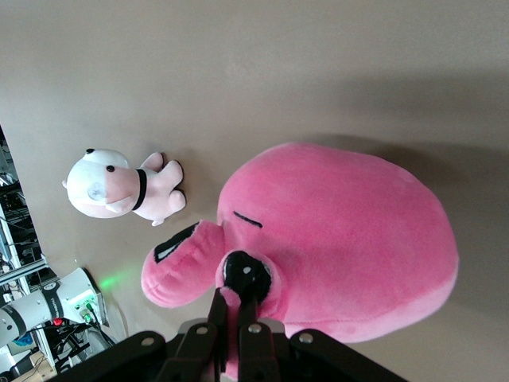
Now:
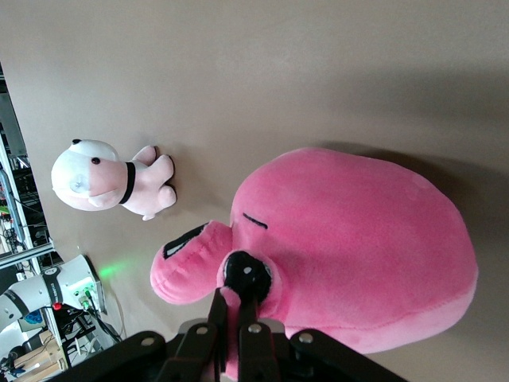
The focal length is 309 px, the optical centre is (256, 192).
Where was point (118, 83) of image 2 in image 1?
[120, 93]
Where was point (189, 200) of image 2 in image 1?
[199, 203]
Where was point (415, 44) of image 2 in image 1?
[419, 47]
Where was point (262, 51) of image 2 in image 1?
[272, 57]
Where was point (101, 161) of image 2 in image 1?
[115, 168]
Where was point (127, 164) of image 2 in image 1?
[138, 171]
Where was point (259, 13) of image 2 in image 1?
[269, 23]
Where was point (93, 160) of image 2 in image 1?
[108, 168]
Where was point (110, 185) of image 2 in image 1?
[125, 192]
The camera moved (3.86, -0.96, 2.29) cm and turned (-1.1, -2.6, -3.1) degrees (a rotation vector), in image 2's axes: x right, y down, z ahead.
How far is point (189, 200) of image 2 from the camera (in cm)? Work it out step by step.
Same point in image 1: (199, 203)
Lens distortion: small
Without the rotation = (199, 203) rotated by (1.1, 2.6, 3.1) degrees = (213, 194)
Disparity in x = 213 - 189 = 24 px
Pixels from centre = 213 - 256 = -43 px
Depth = (focal length * move right - pixels from centre * move ahead) / disparity = (309 * 3.86 - (-43) * 2.29) / 24 = (1192.74 - (-98.47)) / 24 = 1291.21 / 24 = 53.8 cm
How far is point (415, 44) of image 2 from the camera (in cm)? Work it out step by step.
Same point in image 1: (419, 47)
Lens distortion: small
Without the rotation = (419, 47) rotated by (1.1, 2.6, 3.1) degrees = (447, 46)
Disparity in x = 447 - 415 = 32 px
Pixels from centre = 447 - 256 = 191 px
Depth = (focal length * move right - pixels from centre * move ahead) / disparity = (309 * 3.86 - 191 * 2.29) / 32 = (1192.74 - 437.39) / 32 = 755.35 / 32 = 23.6 cm
